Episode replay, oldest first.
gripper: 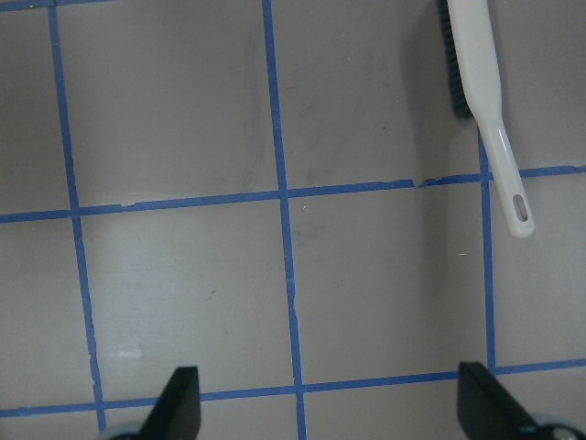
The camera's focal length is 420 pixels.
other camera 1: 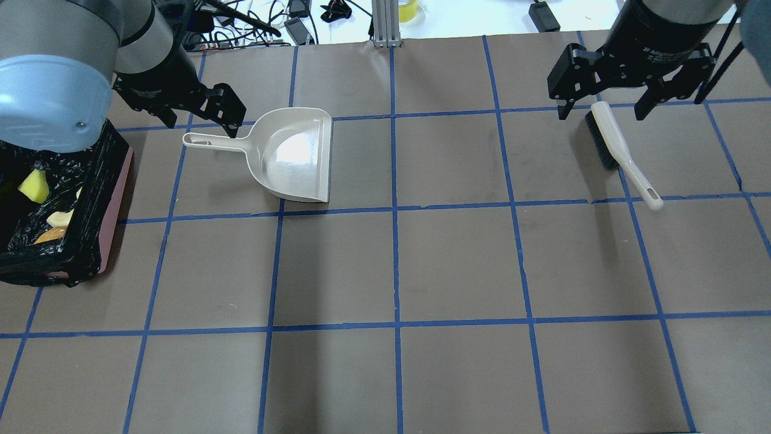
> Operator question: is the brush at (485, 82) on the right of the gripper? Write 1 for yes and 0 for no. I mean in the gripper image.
1
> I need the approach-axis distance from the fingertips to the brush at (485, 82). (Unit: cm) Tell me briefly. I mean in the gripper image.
29.7cm more.
